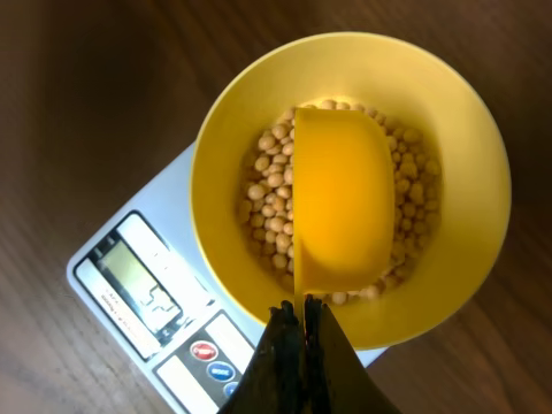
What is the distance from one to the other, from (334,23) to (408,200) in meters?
0.129

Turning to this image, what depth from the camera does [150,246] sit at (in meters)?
0.208

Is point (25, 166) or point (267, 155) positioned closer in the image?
point (267, 155)

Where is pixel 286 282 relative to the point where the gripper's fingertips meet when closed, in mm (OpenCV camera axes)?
(1, -1, 71)

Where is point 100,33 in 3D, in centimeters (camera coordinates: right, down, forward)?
(-11.1, -11.0, 23.9)

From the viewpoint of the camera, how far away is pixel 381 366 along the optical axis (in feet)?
0.707

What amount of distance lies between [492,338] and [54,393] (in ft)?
0.866

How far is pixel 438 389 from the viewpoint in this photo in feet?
0.696

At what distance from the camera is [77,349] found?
0.231 metres

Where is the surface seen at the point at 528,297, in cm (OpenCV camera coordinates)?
(14.8, 5.3, 21.1)

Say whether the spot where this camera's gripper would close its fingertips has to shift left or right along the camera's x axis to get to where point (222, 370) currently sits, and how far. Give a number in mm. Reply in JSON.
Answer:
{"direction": "left", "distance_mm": 33}

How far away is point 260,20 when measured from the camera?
0.760ft

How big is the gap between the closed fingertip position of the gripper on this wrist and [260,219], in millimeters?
83

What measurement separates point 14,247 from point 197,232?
0.540 feet

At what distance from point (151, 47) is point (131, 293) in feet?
0.495

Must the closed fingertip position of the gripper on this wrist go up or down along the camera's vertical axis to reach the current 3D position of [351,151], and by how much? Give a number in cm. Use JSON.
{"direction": "up", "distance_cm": 5.0}

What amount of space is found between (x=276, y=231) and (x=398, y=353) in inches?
4.45

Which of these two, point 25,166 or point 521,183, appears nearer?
point 521,183

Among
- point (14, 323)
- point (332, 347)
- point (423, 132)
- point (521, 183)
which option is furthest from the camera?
point (14, 323)

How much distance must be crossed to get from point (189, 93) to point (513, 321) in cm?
23.7

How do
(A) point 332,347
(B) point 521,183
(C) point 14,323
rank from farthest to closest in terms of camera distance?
(C) point 14,323 > (B) point 521,183 > (A) point 332,347

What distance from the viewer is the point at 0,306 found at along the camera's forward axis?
0.775 feet

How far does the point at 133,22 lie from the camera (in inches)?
9.37

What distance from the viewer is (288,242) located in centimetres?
16.8

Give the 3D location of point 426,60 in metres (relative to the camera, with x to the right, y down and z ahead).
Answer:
(0.057, -0.056, 0.139)

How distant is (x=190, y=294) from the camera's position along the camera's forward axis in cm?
20.5

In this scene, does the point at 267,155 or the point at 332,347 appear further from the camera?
the point at 267,155
